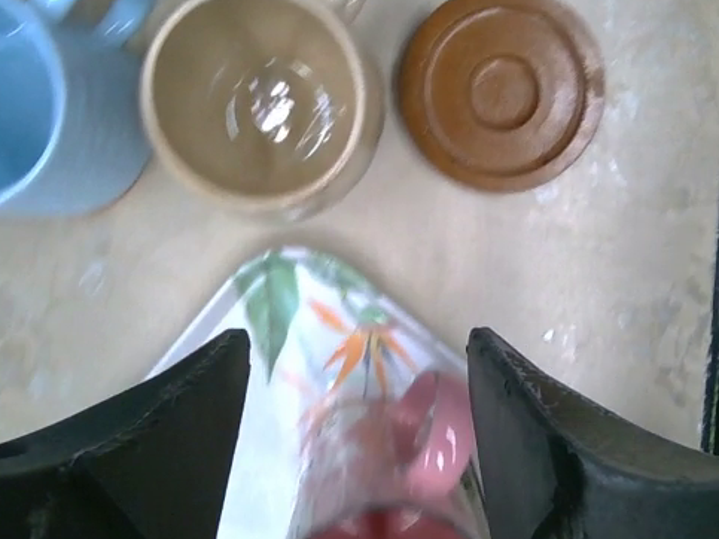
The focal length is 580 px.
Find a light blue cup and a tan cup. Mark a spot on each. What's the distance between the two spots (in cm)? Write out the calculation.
Light blue cup: pixel (23, 121), depth: about 29.7 cm
Tan cup: pixel (265, 106), depth: about 30.3 cm
Difference across the image: about 12.5 cm
Depth difference = 30.3 - 29.7 = 0.6 cm
Total distance = sqrt(difference across the image^2 + depth difference^2) = sqrt(12.5^2 + 0.6^2) = 12.5 cm
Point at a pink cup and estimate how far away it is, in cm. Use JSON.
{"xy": [384, 523], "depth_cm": 32.7}
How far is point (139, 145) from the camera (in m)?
0.29
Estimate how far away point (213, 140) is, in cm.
26.7
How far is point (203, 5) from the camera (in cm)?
21.6
